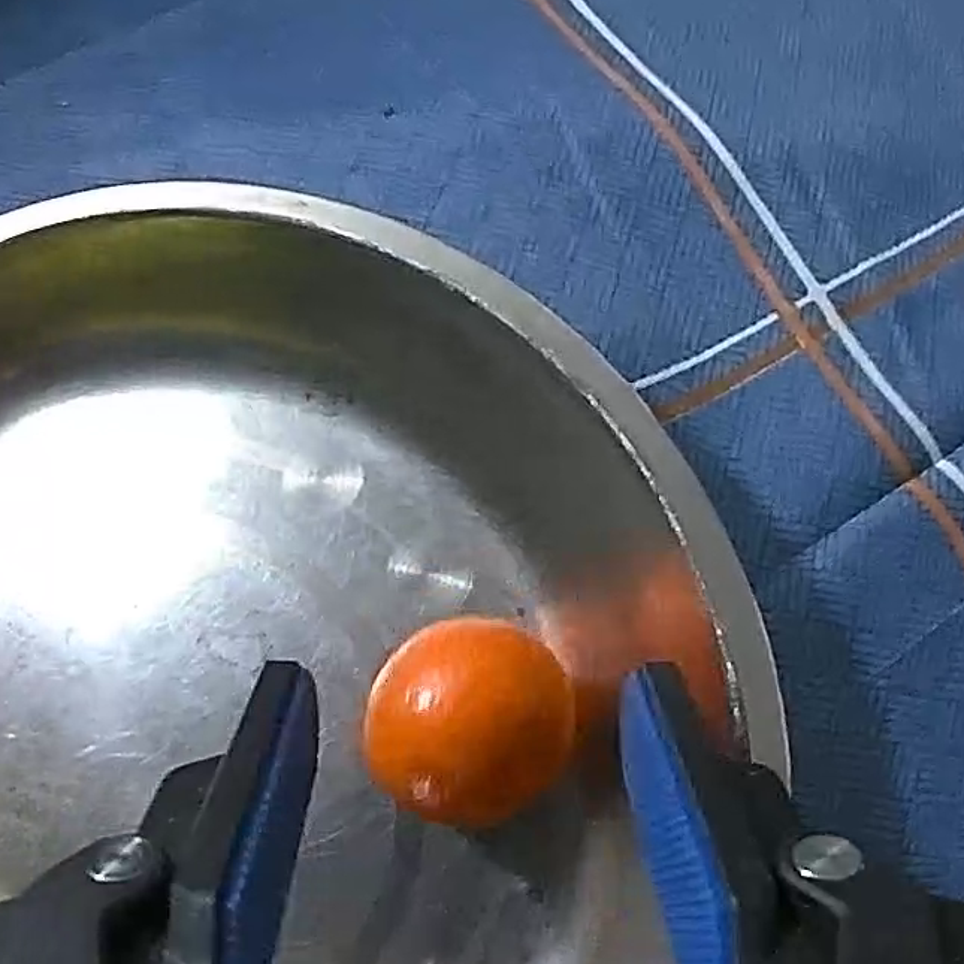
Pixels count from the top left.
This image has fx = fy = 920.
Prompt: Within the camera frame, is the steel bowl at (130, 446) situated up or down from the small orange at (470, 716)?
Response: Up.

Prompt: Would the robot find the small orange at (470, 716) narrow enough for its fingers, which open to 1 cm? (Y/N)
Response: N.

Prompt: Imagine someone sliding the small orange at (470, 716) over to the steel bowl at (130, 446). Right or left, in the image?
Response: Left.

